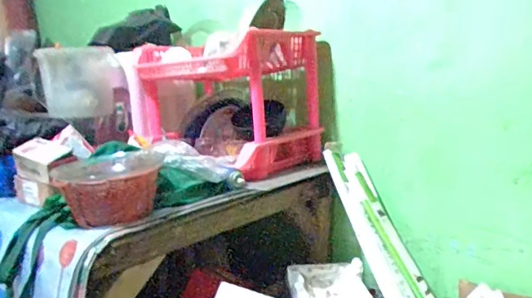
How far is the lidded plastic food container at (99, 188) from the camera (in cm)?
88.2
